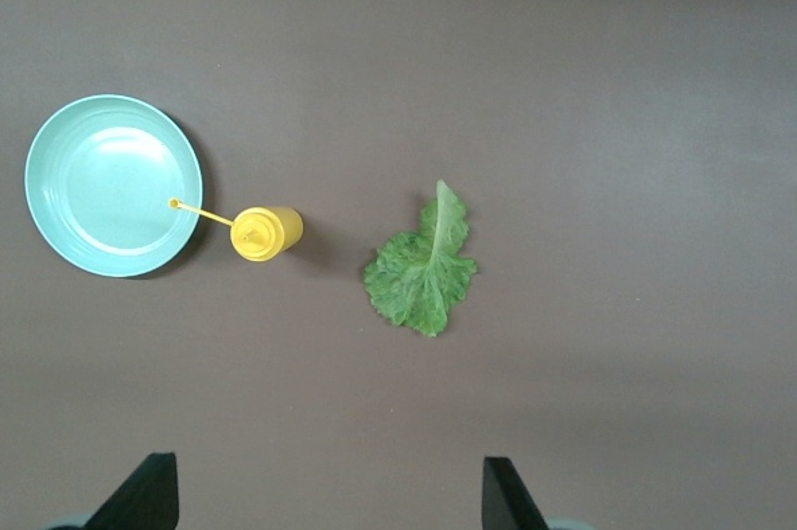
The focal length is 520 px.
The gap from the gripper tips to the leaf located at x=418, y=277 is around 17.2 inches.
